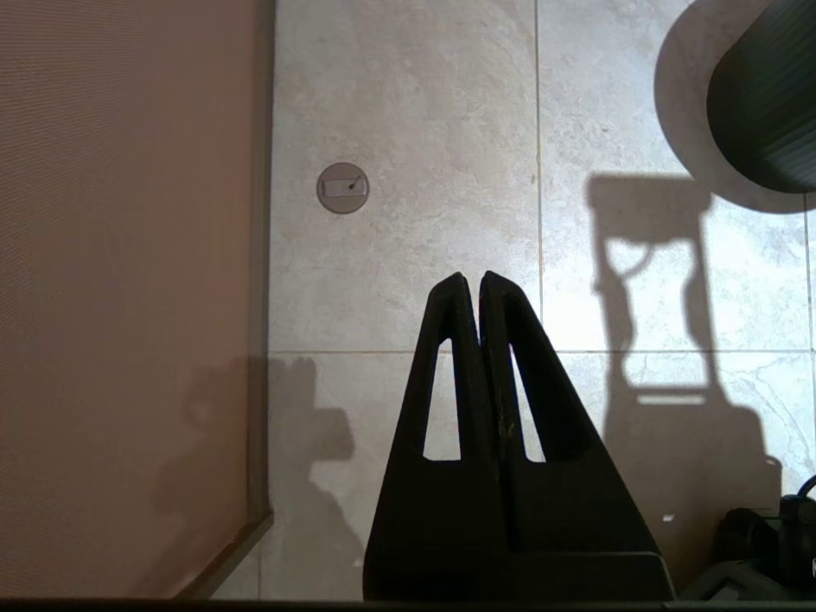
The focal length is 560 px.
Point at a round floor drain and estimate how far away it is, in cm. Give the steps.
Pixel: (341, 184)
Edge pixels: (316, 188), (368, 188)
Size in pixels = 368 - 316 = 52 px
Actual size ≈ 5.8 cm
Distance from the camera = focal length * actual size / size in pixels = 560 * 5.8 / 52 = 62.5 cm
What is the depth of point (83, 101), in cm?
31.7
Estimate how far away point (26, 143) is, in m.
0.275
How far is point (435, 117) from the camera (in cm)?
63.6
